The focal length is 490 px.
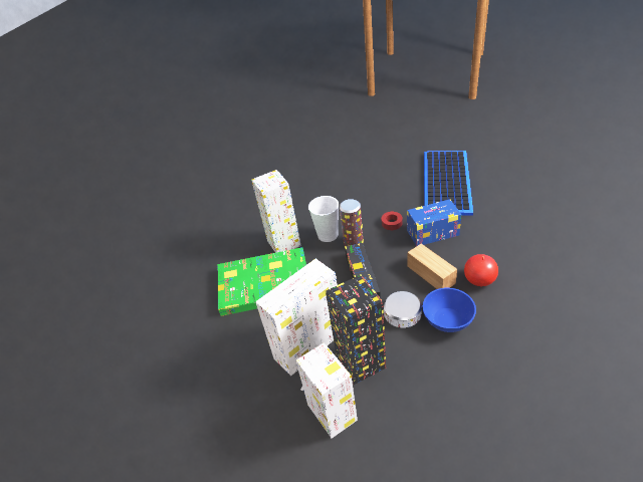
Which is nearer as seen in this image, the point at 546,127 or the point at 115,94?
the point at 546,127

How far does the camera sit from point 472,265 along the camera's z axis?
3.692 ft

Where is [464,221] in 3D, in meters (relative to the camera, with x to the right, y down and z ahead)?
(0.388, -0.053, 1.328)

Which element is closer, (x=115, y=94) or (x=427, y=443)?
(x=427, y=443)

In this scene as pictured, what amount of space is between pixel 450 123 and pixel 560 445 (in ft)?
3.71

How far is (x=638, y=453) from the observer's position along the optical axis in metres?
0.85

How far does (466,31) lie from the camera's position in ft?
7.38

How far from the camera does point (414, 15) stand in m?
2.47

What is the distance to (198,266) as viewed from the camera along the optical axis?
1320mm

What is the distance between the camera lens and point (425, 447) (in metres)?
0.90

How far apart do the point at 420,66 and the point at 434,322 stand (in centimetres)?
135.6

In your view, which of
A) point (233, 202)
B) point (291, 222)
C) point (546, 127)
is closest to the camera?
point (291, 222)

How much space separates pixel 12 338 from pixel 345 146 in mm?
1115

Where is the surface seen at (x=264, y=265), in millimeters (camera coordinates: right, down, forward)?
(-146, 63, 1258)

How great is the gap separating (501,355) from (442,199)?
50.9 cm

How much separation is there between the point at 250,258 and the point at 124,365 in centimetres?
39.2

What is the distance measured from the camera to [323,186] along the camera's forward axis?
1517 millimetres

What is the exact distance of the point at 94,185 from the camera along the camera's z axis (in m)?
1.67

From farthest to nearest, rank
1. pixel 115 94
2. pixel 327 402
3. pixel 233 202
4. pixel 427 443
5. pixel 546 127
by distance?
pixel 115 94, pixel 546 127, pixel 233 202, pixel 427 443, pixel 327 402

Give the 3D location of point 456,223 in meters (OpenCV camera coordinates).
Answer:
(0.347, -0.045, 1.257)

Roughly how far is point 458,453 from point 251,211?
879 millimetres

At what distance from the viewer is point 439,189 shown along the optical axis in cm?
141.3

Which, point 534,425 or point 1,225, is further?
point 1,225
